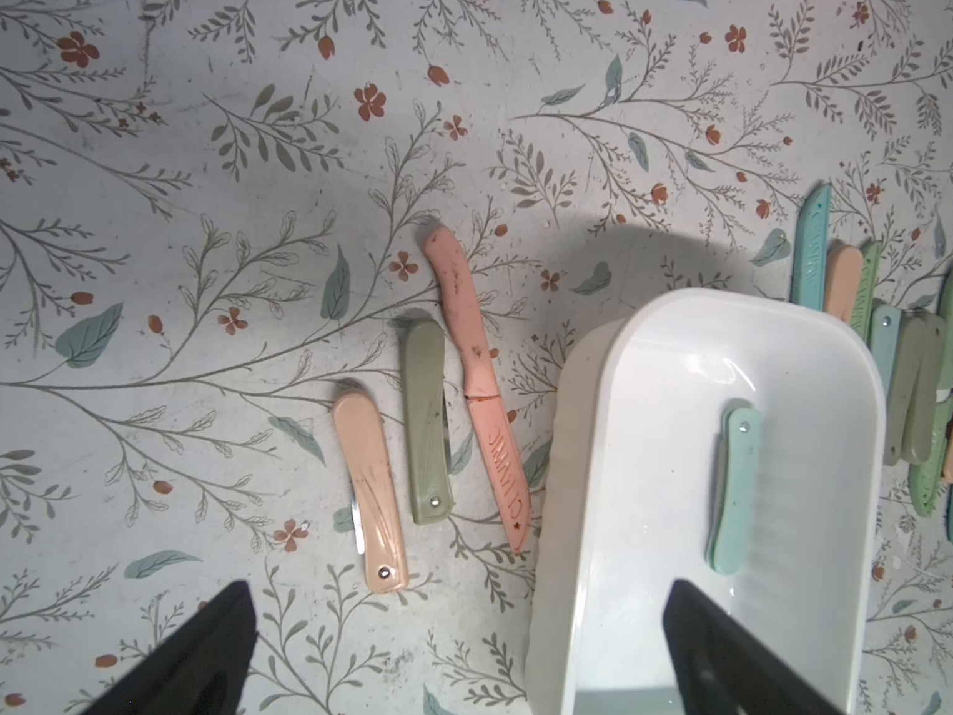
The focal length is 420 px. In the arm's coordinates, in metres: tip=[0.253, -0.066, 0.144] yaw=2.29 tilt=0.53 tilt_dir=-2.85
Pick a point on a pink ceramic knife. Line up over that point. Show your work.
Pink ceramic knife: at (443, 250)
Where the gripper would land: (398, 467)
Gap right in the picture ≈ 0.023 m
Gap up in the picture ≈ 0.106 m
Picture right, in the arm's axes = (cos(yaw), sin(yaw)) = (cos(2.29), sin(2.29)) = (-0.659, 0.752)
Picture up, in the arm's axes = (-sin(yaw), cos(yaw)) = (-0.752, -0.659)
Move = gap right * picture right + gap up * picture up = 0.023 * (-0.659, 0.752) + 0.106 * (-0.752, -0.659) = (-0.095, -0.053) m
Target = tip + move = (0.253, -0.066) + (-0.095, -0.053) = (0.158, -0.119) m
Distance to move = sqrt((-0.095)^2 + (-0.053)^2) = 0.109 m
Lined up before the move (within 0.02 m)? 0.109 >= 0.02, so no
